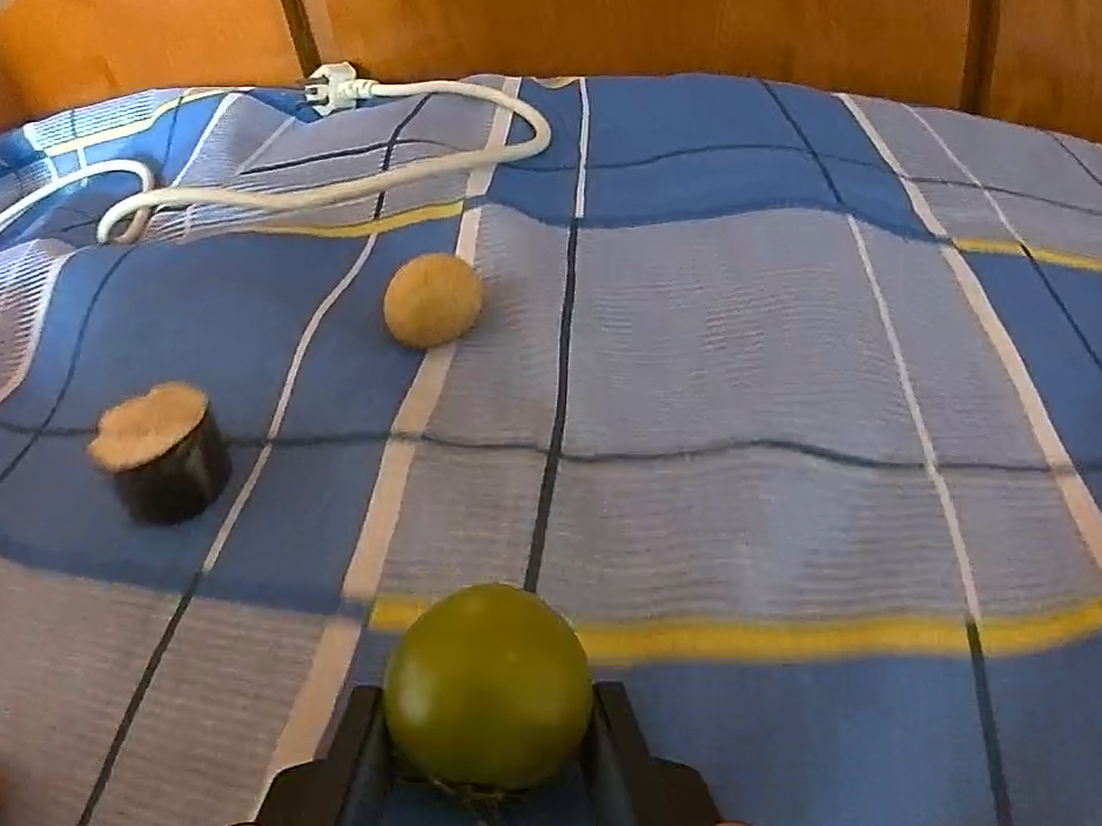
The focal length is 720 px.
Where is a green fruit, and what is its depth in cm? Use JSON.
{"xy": [490, 676], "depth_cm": 10.2}
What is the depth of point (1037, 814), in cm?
9.1
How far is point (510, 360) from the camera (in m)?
0.190
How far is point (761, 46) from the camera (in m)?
0.307
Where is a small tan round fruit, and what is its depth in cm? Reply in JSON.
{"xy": [431, 304], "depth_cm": 19.3}
